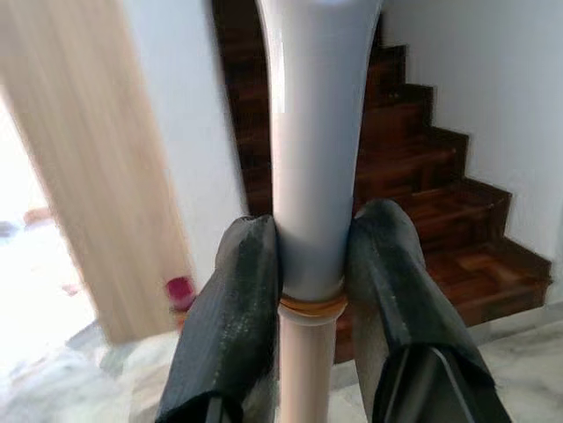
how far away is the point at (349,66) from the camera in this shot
Its depth is about 3 inches.

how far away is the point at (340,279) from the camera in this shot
Its depth is about 4 inches.

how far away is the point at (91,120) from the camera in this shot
Its depth is about 40 inches.

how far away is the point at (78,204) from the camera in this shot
Its depth is about 43 inches.

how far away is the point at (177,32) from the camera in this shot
Its depth is about 26 inches.

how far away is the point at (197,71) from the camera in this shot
Its depth is about 27 inches.

